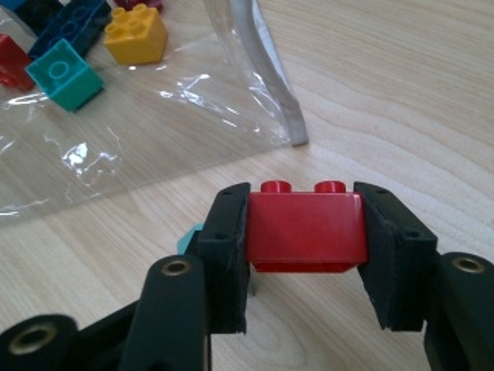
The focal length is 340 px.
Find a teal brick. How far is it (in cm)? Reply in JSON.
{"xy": [65, 78], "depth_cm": 21.2}
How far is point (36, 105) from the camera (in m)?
0.236
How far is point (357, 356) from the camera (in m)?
0.143
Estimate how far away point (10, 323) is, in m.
0.173
